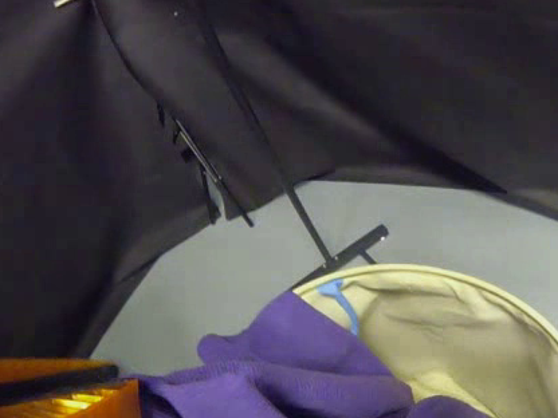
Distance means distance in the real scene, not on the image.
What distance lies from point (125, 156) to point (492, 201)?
98.2cm

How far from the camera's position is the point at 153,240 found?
1244 millimetres

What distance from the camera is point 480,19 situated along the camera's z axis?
557 mm

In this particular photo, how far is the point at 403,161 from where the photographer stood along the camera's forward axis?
96.9 centimetres

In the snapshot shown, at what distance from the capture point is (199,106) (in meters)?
1.090

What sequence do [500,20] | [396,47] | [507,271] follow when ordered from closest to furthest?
[500,20]
[396,47]
[507,271]

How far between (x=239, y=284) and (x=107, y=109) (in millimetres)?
636

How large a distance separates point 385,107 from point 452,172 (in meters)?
0.259

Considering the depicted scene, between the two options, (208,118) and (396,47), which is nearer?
(396,47)

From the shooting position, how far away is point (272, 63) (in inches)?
34.12

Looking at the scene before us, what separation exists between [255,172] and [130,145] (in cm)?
36.9

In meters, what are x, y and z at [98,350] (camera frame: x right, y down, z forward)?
(-0.598, 0.433, 1.193)

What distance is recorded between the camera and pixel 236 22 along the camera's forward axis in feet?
2.649

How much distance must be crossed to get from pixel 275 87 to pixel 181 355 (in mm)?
742

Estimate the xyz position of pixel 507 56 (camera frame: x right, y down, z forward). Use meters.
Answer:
(0.332, -0.298, 0.586)

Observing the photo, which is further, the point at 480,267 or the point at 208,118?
the point at 208,118

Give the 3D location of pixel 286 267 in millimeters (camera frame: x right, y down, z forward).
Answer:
(17, 158, 1038)

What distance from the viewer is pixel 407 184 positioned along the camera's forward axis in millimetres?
1060

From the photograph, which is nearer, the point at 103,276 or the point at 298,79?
the point at 298,79

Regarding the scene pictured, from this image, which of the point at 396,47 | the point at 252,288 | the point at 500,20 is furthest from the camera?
the point at 252,288

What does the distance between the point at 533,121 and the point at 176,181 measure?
3.025 ft

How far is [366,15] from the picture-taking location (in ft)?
2.163

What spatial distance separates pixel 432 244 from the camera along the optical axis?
0.977m
